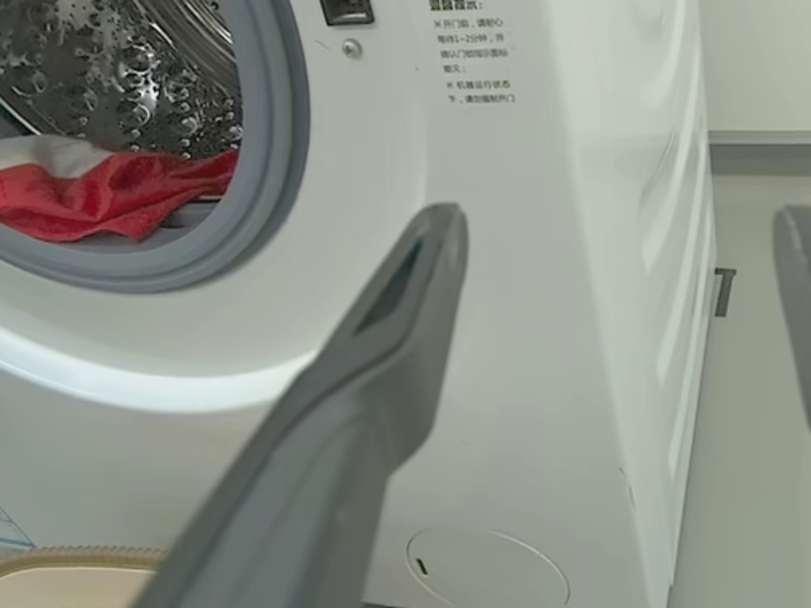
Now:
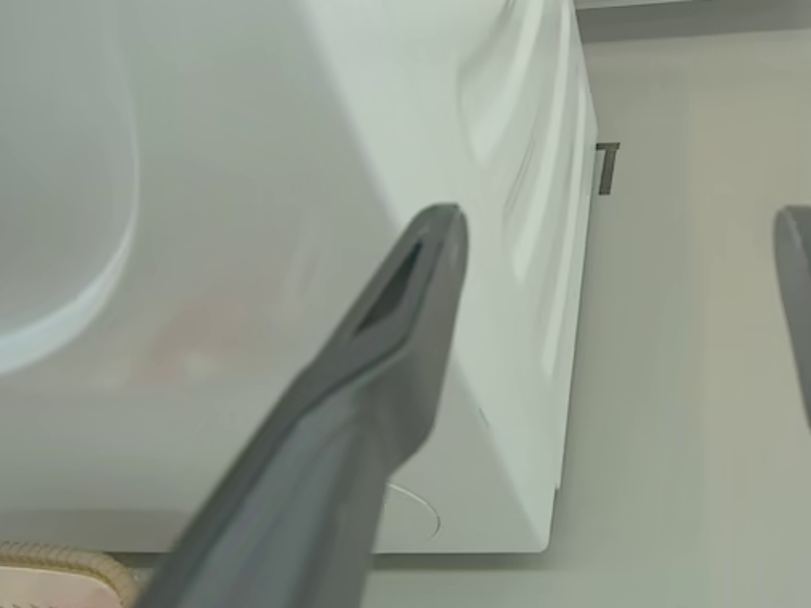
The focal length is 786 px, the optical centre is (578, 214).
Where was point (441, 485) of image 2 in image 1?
[572, 554]
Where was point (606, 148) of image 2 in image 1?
[724, 273]
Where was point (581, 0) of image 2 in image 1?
[713, 136]
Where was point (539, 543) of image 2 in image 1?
out of view
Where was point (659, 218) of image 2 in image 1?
[772, 342]
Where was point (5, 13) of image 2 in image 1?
[336, 127]
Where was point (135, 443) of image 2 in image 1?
hidden
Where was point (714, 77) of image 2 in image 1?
out of view
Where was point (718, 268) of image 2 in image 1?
out of view
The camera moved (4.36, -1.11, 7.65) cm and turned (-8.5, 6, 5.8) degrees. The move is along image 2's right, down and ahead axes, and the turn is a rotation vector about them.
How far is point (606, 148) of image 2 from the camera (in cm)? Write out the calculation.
Match in image 1: (724, 273)
Lens distortion: small
With the camera's turn undone = (724, 273) rotated by (8.5, -6, -5.8) degrees = (640, 146)
Disparity in x = 640 - 606 = 34 px
Pixels from centre = 640 - 578 = 62 px
Depth = (focal length * move right - pixels from centre * move ahead) / disparity = (786 * 4.36 - 62 * 7.65) / 34 = (3426.96 - 474.3) / 34 = 2952.66 / 34 = 86.8 cm
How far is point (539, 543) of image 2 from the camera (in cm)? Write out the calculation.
Match in image 1: out of view, so can't triangulate
Depth by eye ~ 50.8 cm
